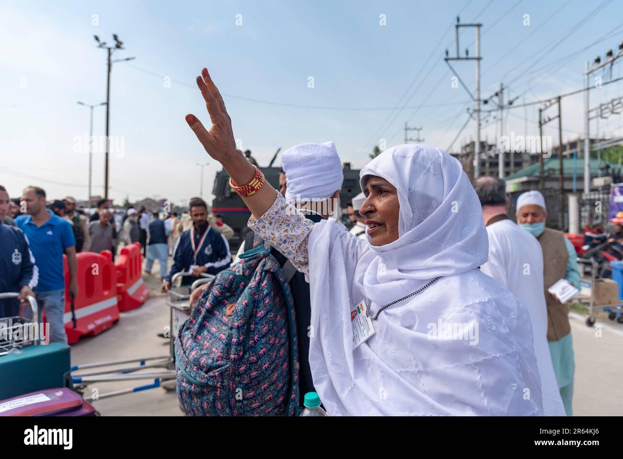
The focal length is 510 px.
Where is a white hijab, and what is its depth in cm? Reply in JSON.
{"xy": [412, 322], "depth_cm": 106.9}
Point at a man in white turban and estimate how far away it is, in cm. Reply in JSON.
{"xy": [317, 207], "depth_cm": 155.5}
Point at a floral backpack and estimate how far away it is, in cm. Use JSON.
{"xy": [241, 344], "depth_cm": 123.8}
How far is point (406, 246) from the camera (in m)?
1.115
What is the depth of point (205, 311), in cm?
133.0
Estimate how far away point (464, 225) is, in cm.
111.3
